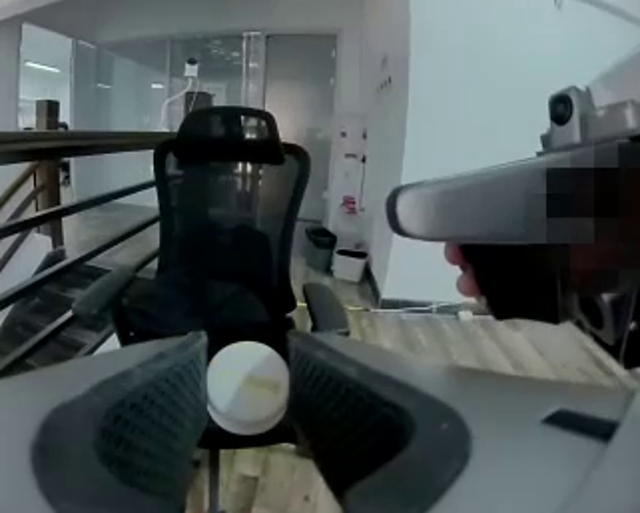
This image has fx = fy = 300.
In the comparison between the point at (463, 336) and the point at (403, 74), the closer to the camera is the point at (403, 74).
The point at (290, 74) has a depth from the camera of 3.09 m.
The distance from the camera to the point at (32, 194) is 1.61 m.
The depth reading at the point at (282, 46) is 2.95 m.
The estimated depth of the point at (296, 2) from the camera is 2.63 m.
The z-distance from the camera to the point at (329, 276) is 2.39 m.
